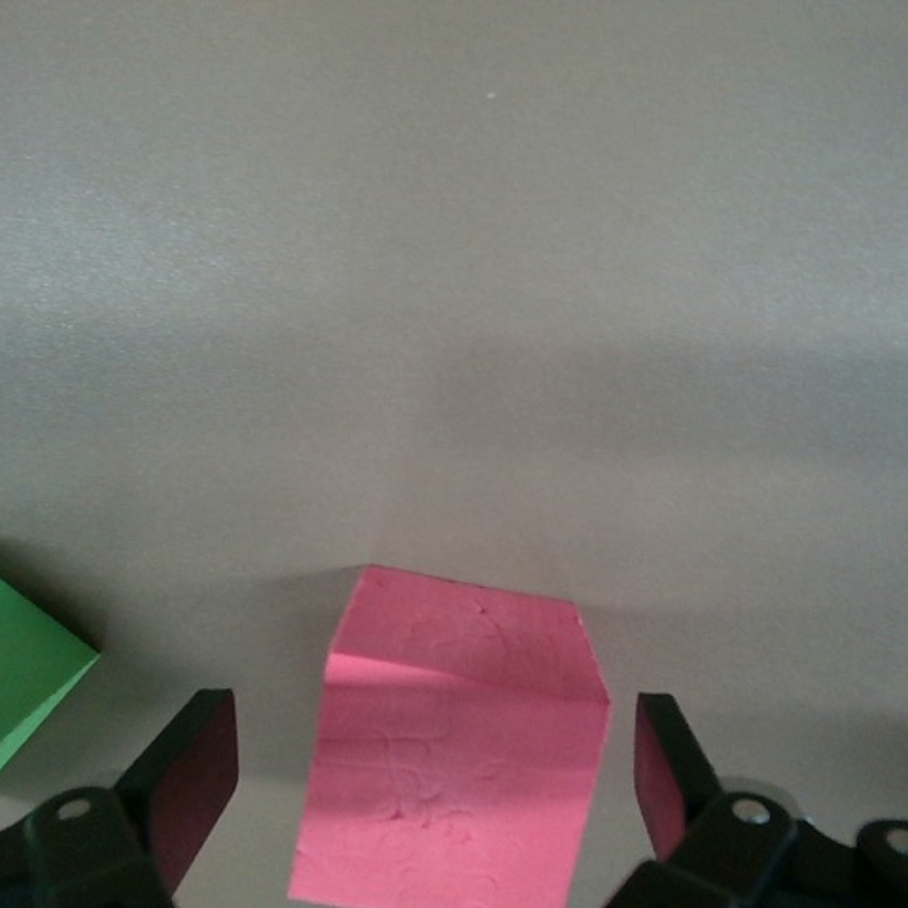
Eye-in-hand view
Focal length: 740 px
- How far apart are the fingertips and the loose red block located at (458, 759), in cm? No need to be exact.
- 1 cm
